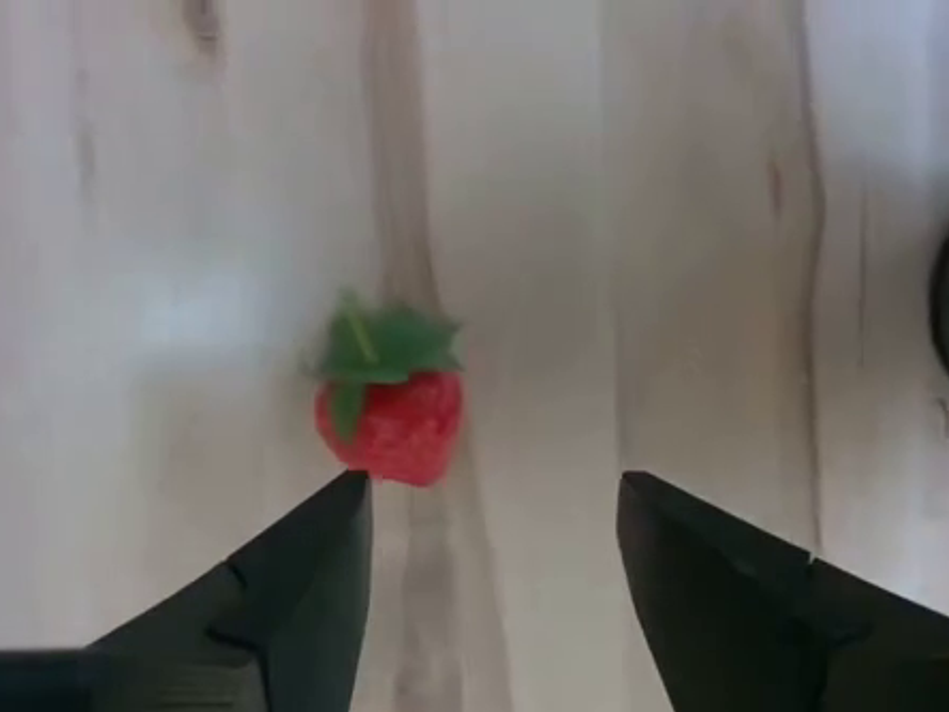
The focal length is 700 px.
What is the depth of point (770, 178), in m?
0.18
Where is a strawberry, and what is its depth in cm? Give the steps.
Pixel: (387, 407)
Endpoints: (325, 379), (461, 406)
Size in the image = sqrt((461 - 325)^2 + (406 - 379)^2) = 139 px
True size: about 3.0 cm
Depth = focal length * true size / size in the image = 700 * 3.0 / 139 = 15.1 cm
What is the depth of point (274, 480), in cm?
16.9
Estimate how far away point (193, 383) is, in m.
0.16
